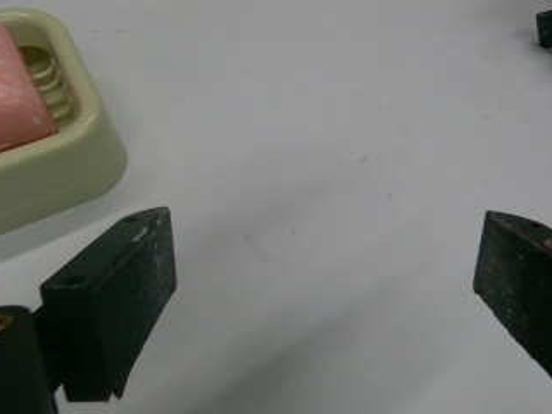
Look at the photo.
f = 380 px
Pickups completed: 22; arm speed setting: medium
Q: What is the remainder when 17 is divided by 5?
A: The remainder is 2.
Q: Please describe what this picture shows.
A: Two dark gripper fingers reach over a mostly bare, pale surface, with a pale yellow-green dish holding something pink at the left edge and a small black object in the top right corner.
Q: Looking at this photo, what's the depth of the dish at <33, 181>?
A: 0.137 m
Q: How far off is the surface at <271, 306> from whoever took this picture?
A: 0.145 m
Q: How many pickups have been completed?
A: 22 pickups have been completed.
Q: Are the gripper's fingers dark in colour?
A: Yes, the gripper's fingers are dark.
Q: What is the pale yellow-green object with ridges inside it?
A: It looks like a soap dish.
